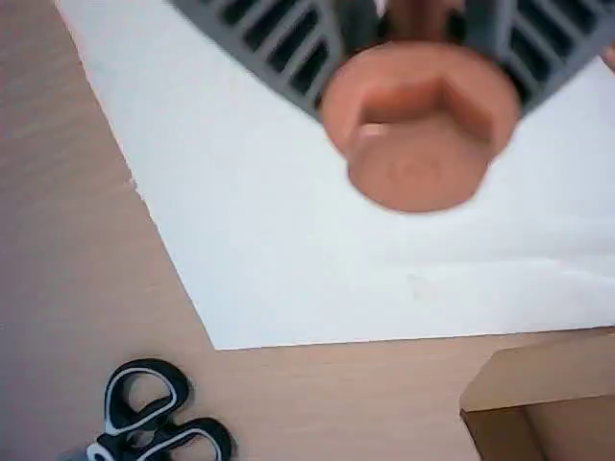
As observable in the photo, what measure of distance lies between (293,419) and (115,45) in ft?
0.88

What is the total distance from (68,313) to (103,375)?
47 mm

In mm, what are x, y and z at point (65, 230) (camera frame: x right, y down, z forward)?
(-173, -1, 312)

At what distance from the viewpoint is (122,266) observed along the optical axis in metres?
0.31

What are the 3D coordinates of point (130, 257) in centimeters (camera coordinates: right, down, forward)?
(-12.8, 2.0, 31.4)

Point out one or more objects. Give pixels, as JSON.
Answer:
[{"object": "bolt", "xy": [418, 134]}]

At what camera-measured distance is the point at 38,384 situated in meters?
0.27

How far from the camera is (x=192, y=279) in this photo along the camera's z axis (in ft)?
1.04

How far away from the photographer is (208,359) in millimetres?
306

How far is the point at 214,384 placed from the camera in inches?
11.80

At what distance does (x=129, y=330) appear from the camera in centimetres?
29.8

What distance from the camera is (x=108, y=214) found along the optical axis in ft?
1.03

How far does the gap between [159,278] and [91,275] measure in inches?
1.75

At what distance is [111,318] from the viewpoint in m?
0.30

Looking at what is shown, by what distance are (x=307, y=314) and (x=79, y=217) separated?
0.18 metres
